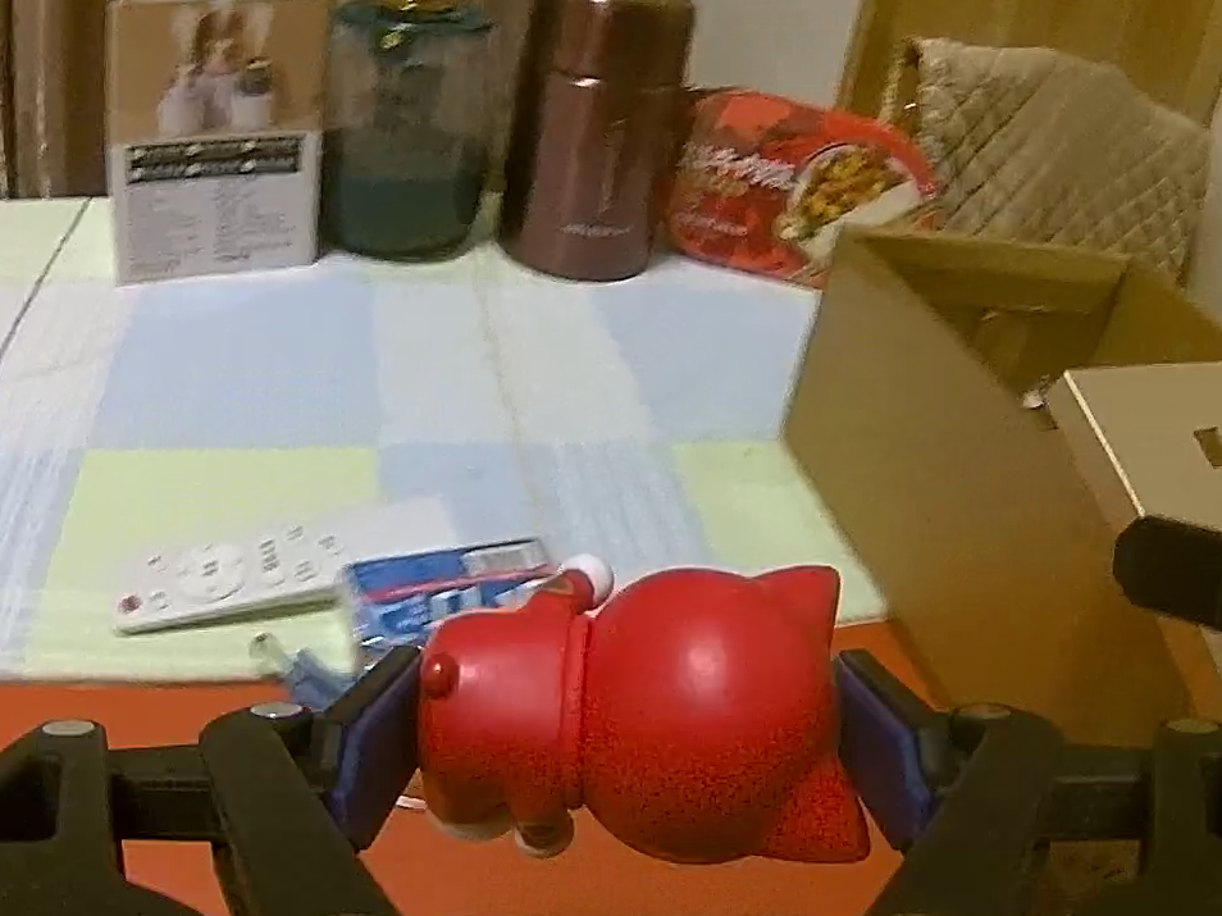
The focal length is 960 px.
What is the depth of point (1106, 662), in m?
0.284
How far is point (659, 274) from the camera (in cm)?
66.5
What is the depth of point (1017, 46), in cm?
77.7
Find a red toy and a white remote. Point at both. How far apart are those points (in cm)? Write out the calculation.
Red toy: pixel (676, 710), depth ≈ 12.2 cm
White remote: pixel (286, 566), depth ≈ 35.5 cm
Gap in the image plane ≈ 14.3 cm
Depth gap = 35.5 − 12.2 = 23.3 cm
Distance = √(gap in the image plane² + depth gap²) = √(14.3² + 23.3²) = 27.3 cm
